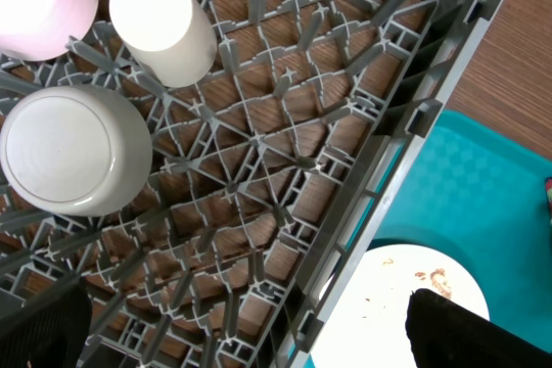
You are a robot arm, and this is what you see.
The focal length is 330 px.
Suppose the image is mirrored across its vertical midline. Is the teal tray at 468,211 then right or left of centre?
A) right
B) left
B
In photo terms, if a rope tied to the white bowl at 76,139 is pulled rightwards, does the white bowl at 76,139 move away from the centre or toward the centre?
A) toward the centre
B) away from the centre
A
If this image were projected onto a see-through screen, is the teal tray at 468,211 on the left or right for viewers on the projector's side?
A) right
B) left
A
